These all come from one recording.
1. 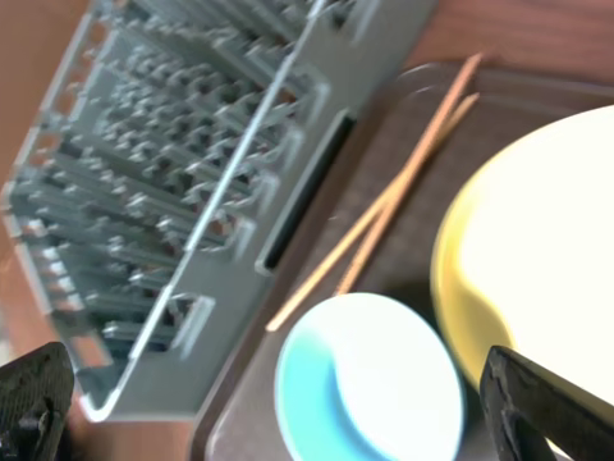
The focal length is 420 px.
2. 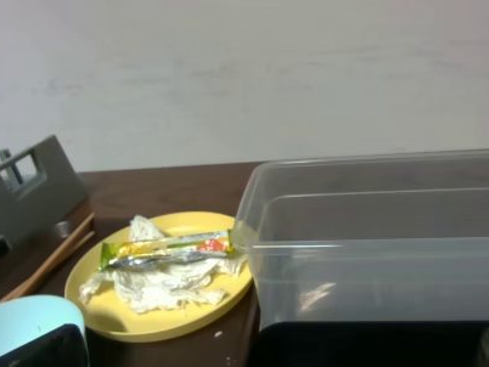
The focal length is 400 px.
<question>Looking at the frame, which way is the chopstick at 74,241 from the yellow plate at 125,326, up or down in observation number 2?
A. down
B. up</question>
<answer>B</answer>
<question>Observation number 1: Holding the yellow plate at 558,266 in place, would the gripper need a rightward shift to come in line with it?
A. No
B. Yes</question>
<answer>B</answer>
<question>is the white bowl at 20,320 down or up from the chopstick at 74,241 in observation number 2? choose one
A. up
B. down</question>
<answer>B</answer>
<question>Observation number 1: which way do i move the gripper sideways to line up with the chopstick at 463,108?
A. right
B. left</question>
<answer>A</answer>
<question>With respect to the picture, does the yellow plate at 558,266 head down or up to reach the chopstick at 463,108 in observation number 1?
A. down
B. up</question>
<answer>B</answer>
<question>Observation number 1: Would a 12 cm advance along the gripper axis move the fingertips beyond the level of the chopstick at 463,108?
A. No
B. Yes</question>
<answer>A</answer>
